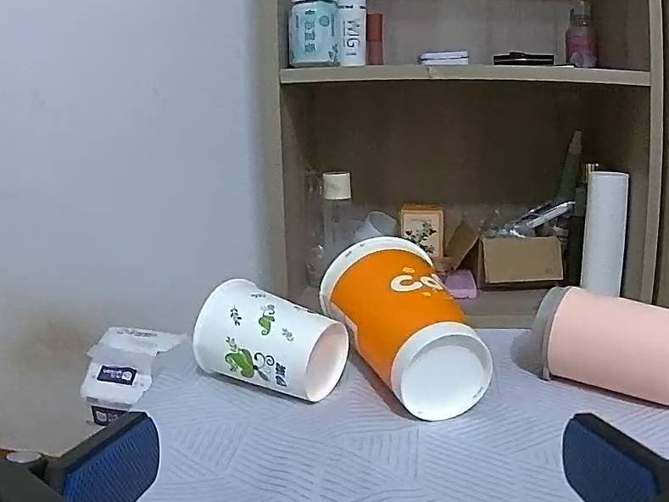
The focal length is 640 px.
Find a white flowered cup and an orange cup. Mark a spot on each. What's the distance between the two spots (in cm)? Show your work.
White flowered cup: pixel (266, 342), depth: about 38.3 cm
Orange cup: pixel (410, 333), depth: about 36.6 cm
Gap in the image plane: about 8.6 cm
Depth gap = 38.3 - 36.6 = 1.7 cm
Distance = sqrt(gap in the image plane^2 + depth gap^2) = sqrt(8.6^2 + 1.7^2) = 8.8 cm
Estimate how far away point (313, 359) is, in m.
0.385
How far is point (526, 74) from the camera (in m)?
0.722
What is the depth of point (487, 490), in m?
0.300
